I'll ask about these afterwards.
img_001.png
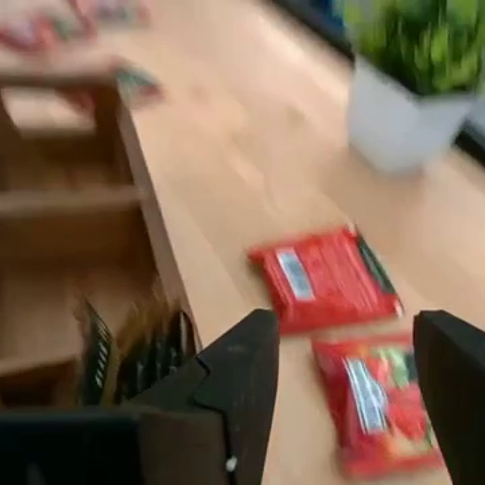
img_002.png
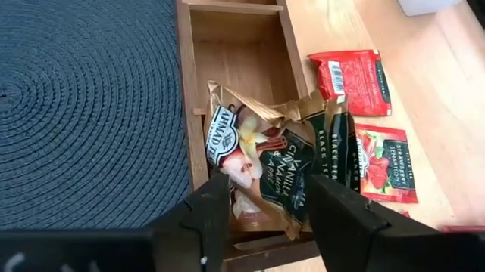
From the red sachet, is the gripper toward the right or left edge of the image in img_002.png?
left
